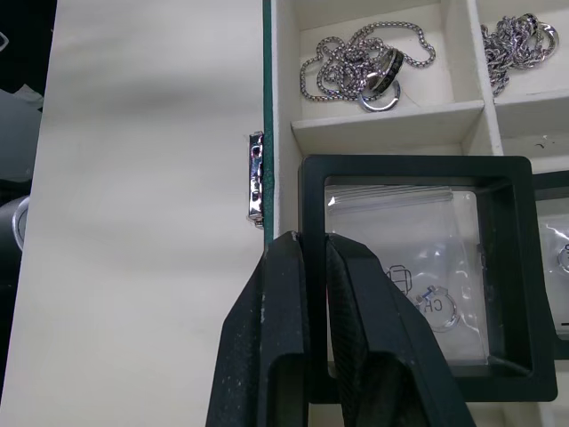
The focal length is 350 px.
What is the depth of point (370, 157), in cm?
10.0
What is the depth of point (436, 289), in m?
0.105
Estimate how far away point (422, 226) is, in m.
0.109
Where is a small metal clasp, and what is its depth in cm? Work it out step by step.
Pixel: (255, 140)
Edges: (255, 225), (256, 132)
Size in the image = √((256 - 255)² + (225 - 132)²) = 93 px
Actual size ≈ 3.4 cm
Depth = focal length · actual size / size in the image = 350 · 3.4 / 93 = 12.8 cm
